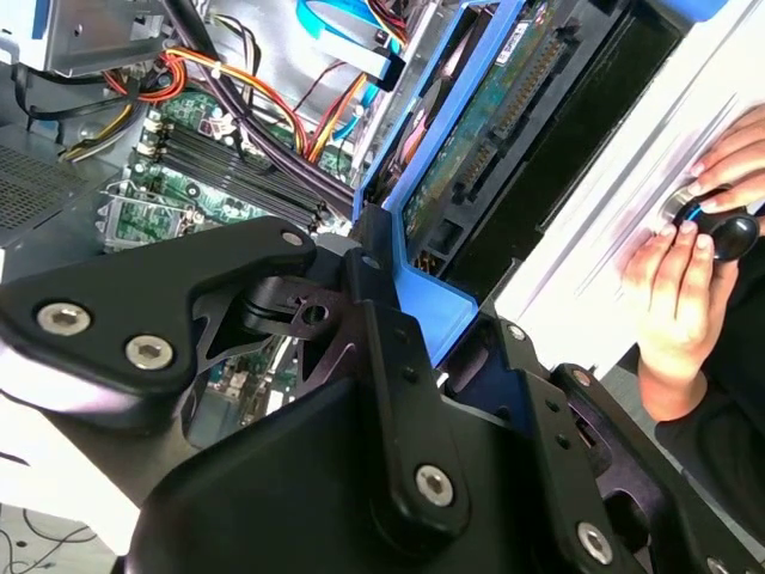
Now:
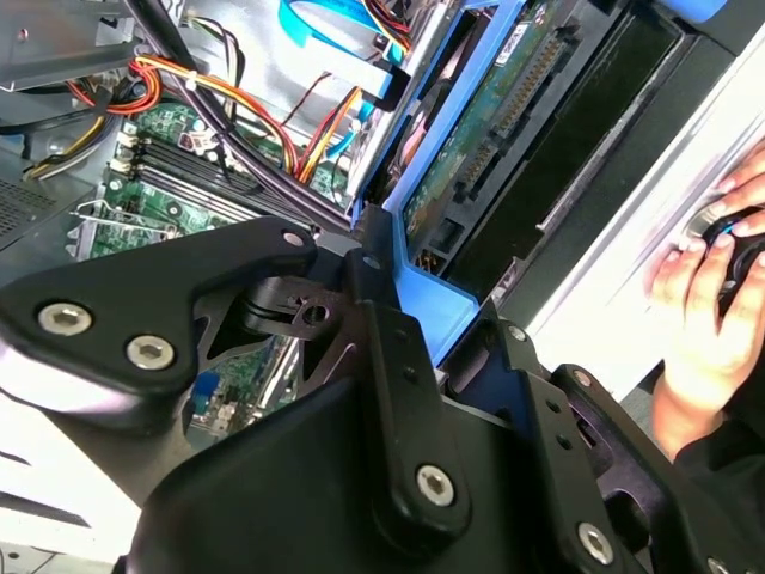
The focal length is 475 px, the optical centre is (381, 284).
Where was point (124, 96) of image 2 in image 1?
[151, 86]
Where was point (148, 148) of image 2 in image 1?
[171, 134]
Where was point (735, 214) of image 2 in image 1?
[705, 195]
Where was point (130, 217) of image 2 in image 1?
[153, 196]
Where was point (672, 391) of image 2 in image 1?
[653, 370]
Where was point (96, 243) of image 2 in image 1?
[121, 221]
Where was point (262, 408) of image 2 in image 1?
[272, 373]
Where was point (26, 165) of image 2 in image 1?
[60, 149]
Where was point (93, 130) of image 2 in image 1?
[122, 117]
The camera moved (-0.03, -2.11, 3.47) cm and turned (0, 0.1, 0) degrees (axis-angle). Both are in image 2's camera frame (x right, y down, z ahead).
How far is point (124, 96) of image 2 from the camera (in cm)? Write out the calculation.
In image 1: (151, 86)
Lens distortion: small
Corrected for the turn = (151, 86) rotated by (0, -0.1, 0) degrees = (150, 86)
Disparity in x = 150 - 124 = 26 px
Pixels from centre = 150 - 381 = -231 px
Depth = (focal length * move right - pixels from centre * move ahead) / disparity = (475 * (-0.03) - (-231) * 3.47) / 26 = (-14.25 - (-801.57)) / 26 = 787.32 / 26 = 30.3 cm
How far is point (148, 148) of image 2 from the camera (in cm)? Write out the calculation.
In image 1: (171, 134)
Lens distortion: small
Corrected for the turn = (171, 134) rotated by (0, -0.1, 0) degrees = (170, 134)
Disparity in x = 170 - 148 = 22 px
Pixels from centre = 170 - 381 = -211 px
Depth = (focal length * move right - pixels from centre * move ahead) / disparity = (475 * (-0.03) - (-211) * 3.47) / 22 = (-14.25 - (-732.17)) / 22 = 717.92 / 22 = 32.6 cm
